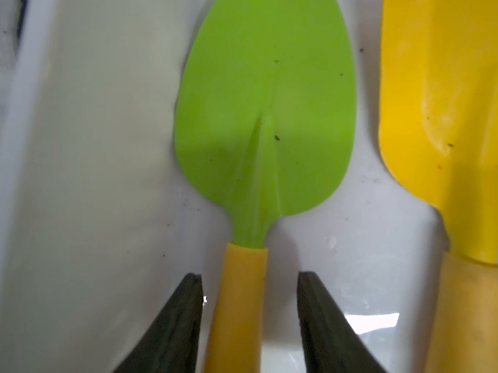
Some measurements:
To wedge a folded napkin into the gap between the yellow handle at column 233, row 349 and the yellow shovel, which side of the yellow shovel should it go against, from the camera's view: right or left? Answer: Left
If the robot must leave behind whichever item appears nearer the bottom of the photo, which of the yellow shovel or the yellow handle does it take? Answer: The yellow shovel
If one person said the yellow handle is left of the yellow shovel and another said the yellow shovel is left of the yellow handle, which claim would be right, the second claim or the first claim? Answer: The first claim
In a top-to-bottom list of what's in the photo, would the yellow shovel be placed after the yellow handle? Answer: No
